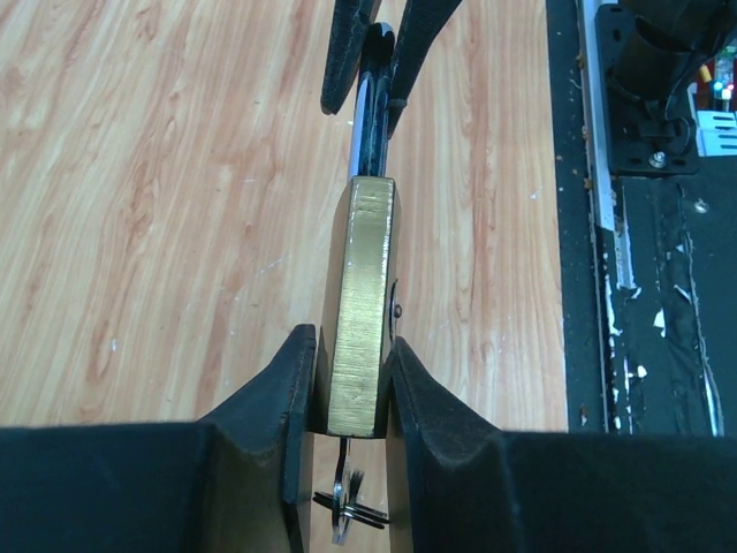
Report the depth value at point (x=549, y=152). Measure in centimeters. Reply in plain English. Point (x=549, y=152) lies at roughly 44.0 centimeters from the camera.
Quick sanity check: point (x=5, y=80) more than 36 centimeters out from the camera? Yes.
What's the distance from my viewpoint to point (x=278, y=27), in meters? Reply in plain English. Point (x=278, y=27) appears at a camera distance of 0.529 meters.
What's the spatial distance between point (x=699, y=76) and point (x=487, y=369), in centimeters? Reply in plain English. The Euclidean distance from point (x=699, y=76) to point (x=487, y=369) measures 34.6 centimeters.
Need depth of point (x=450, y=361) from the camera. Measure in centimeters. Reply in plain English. Point (x=450, y=361) appears at a camera distance of 37.1 centimeters.
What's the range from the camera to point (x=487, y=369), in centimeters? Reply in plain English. Looking through the camera, point (x=487, y=369) is about 36.7 centimeters away.
